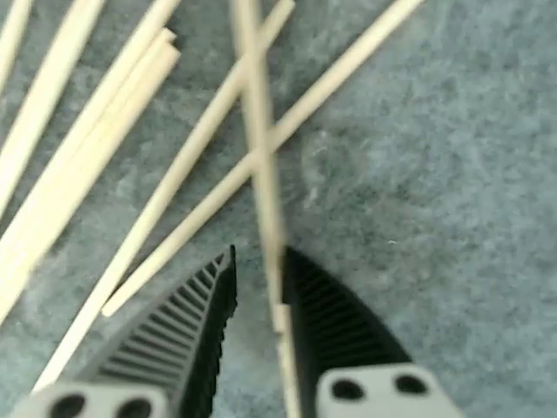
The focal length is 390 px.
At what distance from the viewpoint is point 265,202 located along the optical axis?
0.133 metres

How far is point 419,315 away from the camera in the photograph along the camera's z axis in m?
0.141

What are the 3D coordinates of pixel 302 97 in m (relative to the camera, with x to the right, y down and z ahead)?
(0.010, -0.033, 0.123)

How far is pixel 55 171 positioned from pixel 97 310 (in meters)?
0.053

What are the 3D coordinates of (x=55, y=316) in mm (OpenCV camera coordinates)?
(-83, 42, 153)

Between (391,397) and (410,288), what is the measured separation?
76 millimetres

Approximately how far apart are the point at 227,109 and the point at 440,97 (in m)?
0.065

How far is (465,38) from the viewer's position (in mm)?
115

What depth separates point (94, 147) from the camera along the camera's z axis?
0.131 m

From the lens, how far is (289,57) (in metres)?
0.120

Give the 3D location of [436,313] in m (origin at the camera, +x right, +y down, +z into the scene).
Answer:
(0.058, 0.038, 0.140)

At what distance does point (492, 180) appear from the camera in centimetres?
12.6

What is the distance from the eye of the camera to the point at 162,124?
12.8 cm

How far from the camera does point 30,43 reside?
0.124 meters

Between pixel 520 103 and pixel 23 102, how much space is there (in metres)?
0.155

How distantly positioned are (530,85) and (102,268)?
15.3cm

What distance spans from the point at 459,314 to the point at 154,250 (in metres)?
0.110

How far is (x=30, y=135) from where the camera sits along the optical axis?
131 millimetres
